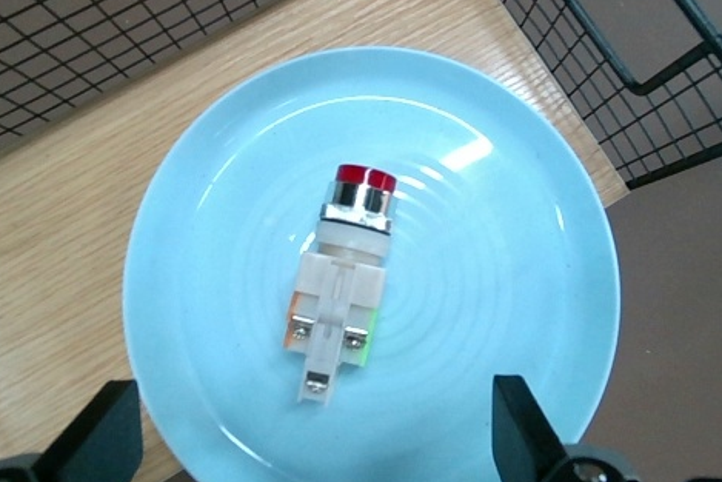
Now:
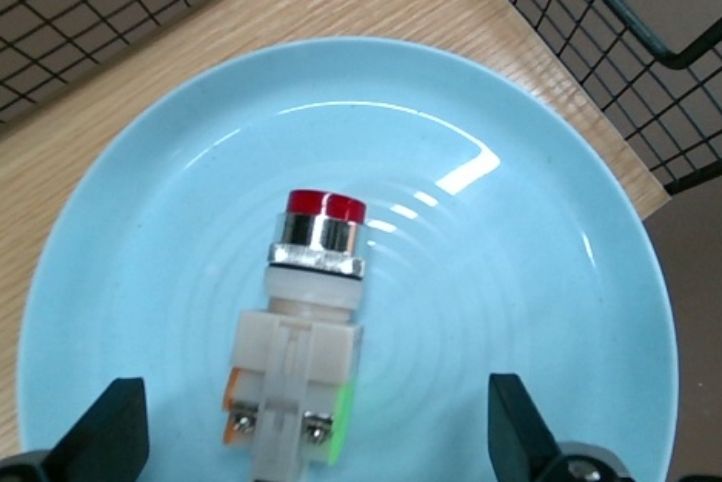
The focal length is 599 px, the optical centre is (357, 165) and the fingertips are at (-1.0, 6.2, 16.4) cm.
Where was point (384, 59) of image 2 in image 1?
[415, 66]
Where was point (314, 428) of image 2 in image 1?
[352, 339]
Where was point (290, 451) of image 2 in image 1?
[335, 353]
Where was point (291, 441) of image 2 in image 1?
[336, 346]
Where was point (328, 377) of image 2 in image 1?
[365, 303]
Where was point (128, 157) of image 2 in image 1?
[210, 128]
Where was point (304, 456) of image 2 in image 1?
[343, 358]
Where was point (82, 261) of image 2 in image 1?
[170, 207]
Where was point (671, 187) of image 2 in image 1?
[631, 183]
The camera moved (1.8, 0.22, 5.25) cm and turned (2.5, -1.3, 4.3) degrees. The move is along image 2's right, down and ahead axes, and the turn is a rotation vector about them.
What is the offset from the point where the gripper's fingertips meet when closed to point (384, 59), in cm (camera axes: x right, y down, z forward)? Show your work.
Same point in image 1: (415, 66)
Lens distortion: small
With the camera's turn undone = (415, 66) rotated by (-2.5, 1.3, -4.3) degrees = (422, 88)
Parallax in x = 422 - 384 = 38 px
Pixels from centre = 422 - 357 = 65 px
Depth = (focal length · move right - pixels from centre · move ahead) / parallax = (599 · 1.8 - 65 · 5.25) / 38 = (1078.2 - 341.25) / 38 = 736.95 / 38 = 19.4 cm
Right of the camera = (x - centre x) · depth / focal length = (384 - 357) · 19.4 / 599 = 0.9 cm
Down from the camera = (y - centre y) · depth / focal length = (59 - 165) · 19.4 / 599 = -3.4 cm
From the fingertips = (right, down, depth) - fingertips = (0.9, -3.4, 19.4) - (-1.0, 6.2, 16.4) = (1.9, -9.6, 3.0) cm
Would closing now pinch that exact spot? no
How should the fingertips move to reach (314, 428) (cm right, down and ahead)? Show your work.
Same point in image 1: (352, 339)
Lens distortion: small
With the camera's turn undone = (352, 339) rotated by (-2.5, 1.3, -4.3) degrees = (380, 367)
Parallax in x = 380 - 314 = 66 px
Pixels from centre = 380 - 357 = 23 px
Depth = (focal length · move right - pixels from centre · move ahead) / parallax = (599 · 1.8 - 23 · 5.25) / 66 = (1078.2 - 120.75) / 66 = 957.45 / 66 = 14.5 cm
Right of the camera = (x - centre x) · depth / focal length = (314 - 357) · 14.5 / 599 = -1.0 cm
Down from the camera = (y - centre y) · depth / focal length = (428 - 165) · 14.5 / 599 = 6.4 cm
From the fingertips = (right, down, depth) - fingertips = (-1.0, 6.4, 14.5) - (-1.0, 6.2, 16.4) = (0.0, 0.2, -1.9) cm
Would closing now pinch that exact spot? yes
